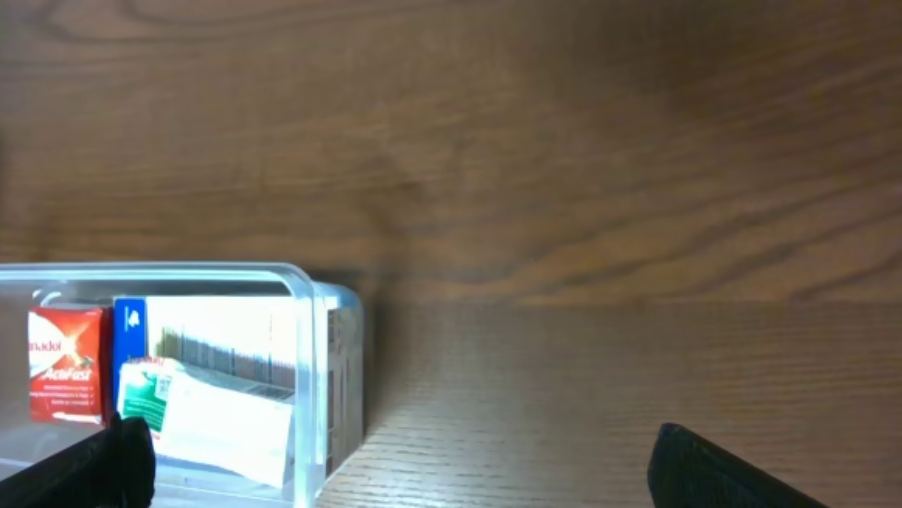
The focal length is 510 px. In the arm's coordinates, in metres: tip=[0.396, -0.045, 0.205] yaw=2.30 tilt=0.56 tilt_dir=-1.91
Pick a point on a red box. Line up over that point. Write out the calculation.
Red box: at (69, 331)
Where the gripper would land: (506, 357)
Offset right in the image ≈ -0.277 m
Offset up in the image ≈ 0.011 m
Image right, in the arm's axes = (cos(yaw), sin(yaw)) = (cos(2.30), sin(2.30)) = (-0.666, 0.746)
Image up, in the arm's axes = (-sin(yaw), cos(yaw)) = (-0.746, -0.666)
Move = offset right * image right + offset up * image up = -0.277 * (-0.666, 0.746) + 0.011 * (-0.746, -0.666) = (0.176, -0.214) m
Target = tip + move = (0.396, -0.045) + (0.176, -0.214) = (0.572, -0.259) m
Distance to move = sqrt(0.176^2 + (-0.214)^2) = 0.277 m
Lined up already (within 0.02 m)? 0.277 >= 0.02, so no
